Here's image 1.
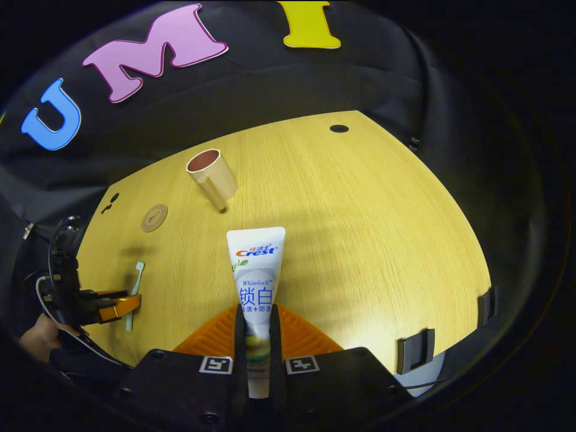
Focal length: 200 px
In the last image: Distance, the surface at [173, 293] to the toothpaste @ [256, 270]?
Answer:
24.9 cm
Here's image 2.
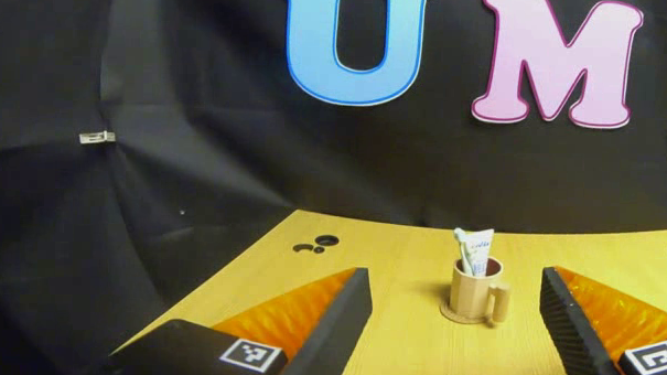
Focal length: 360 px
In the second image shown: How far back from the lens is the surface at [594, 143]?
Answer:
58.4 cm
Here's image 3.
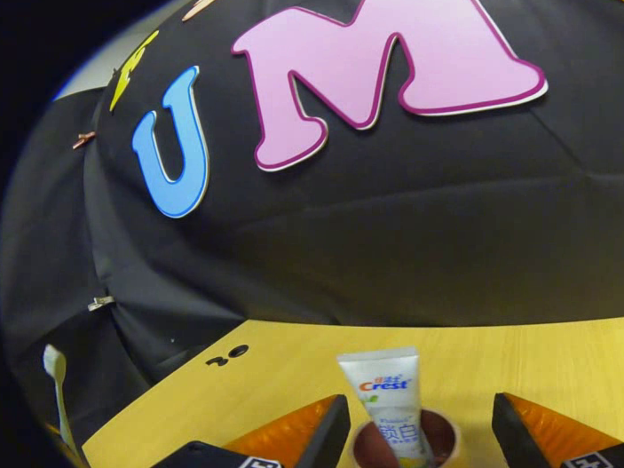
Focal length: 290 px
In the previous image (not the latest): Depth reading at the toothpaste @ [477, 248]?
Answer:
45.9 cm
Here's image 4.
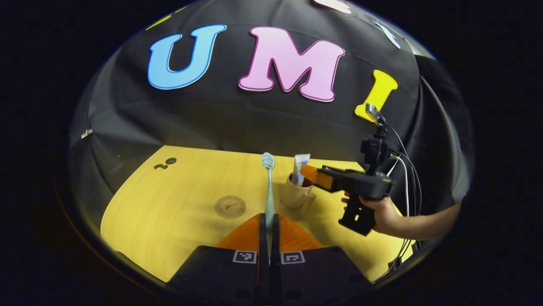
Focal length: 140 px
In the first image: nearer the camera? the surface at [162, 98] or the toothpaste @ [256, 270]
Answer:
the toothpaste @ [256, 270]
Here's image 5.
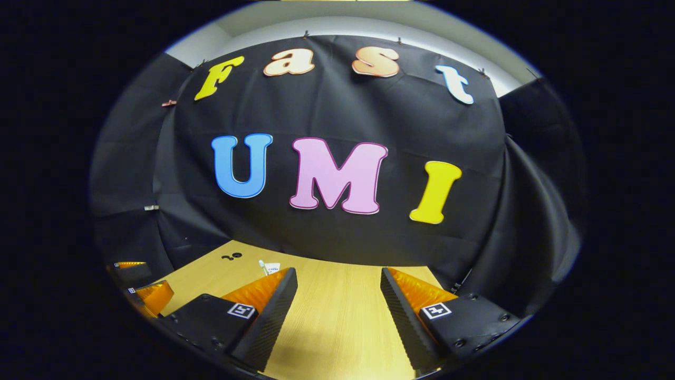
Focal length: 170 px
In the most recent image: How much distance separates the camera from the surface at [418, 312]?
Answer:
6.8 cm
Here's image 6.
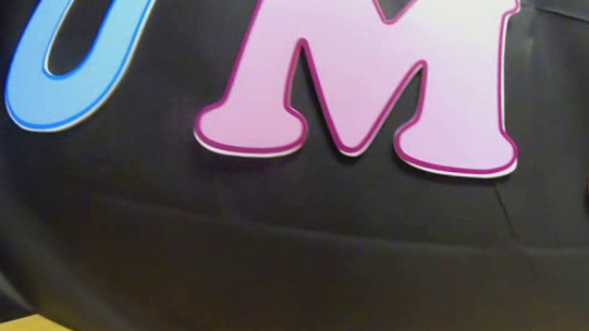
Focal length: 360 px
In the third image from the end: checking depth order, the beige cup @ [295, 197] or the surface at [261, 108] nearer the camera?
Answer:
the beige cup @ [295, 197]
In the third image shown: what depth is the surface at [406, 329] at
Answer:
41.6 cm
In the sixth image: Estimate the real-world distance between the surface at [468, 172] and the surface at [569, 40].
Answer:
28.5 cm
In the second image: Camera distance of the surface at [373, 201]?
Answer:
82.5 cm
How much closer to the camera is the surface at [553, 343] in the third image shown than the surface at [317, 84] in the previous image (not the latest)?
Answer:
31.0 cm
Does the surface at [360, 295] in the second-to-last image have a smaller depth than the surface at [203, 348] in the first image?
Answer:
no
